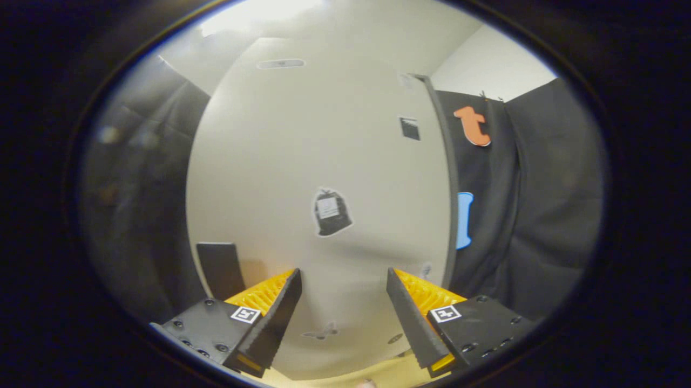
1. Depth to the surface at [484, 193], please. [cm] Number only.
63.3
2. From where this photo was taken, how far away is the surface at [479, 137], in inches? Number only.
24.6
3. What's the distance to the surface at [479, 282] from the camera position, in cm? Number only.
63.9
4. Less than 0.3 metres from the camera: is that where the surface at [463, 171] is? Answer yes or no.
No.
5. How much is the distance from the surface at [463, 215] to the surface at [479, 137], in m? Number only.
0.439
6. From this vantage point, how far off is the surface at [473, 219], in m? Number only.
0.649
